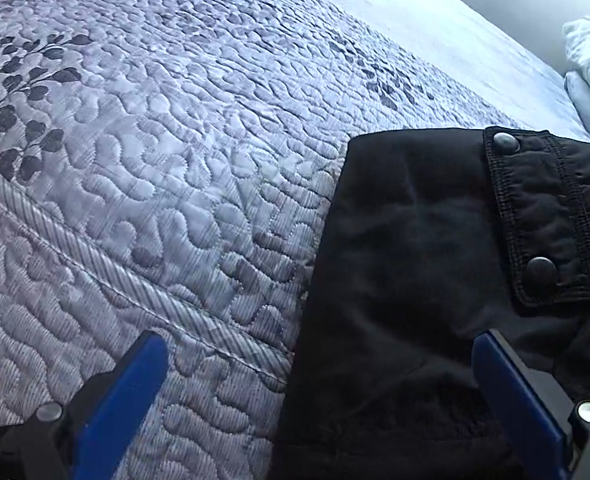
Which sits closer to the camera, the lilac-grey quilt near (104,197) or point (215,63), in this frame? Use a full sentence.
For the lilac-grey quilt near (104,197) versus point (215,63), closer to the camera is the lilac-grey quilt near (104,197).
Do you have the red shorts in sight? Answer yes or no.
No.
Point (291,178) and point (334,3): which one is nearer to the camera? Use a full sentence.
The nearer to the camera, of point (291,178) and point (334,3), is point (291,178).
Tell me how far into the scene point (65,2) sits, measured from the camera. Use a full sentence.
Point (65,2) lies at roughly 313 mm from the camera.
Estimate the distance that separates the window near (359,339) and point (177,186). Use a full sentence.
This photo doesn't show any window.
